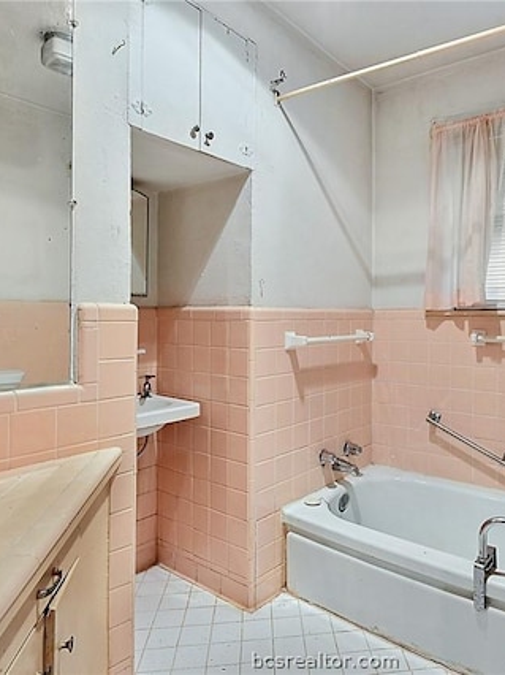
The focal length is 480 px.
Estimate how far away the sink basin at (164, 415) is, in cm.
205.3
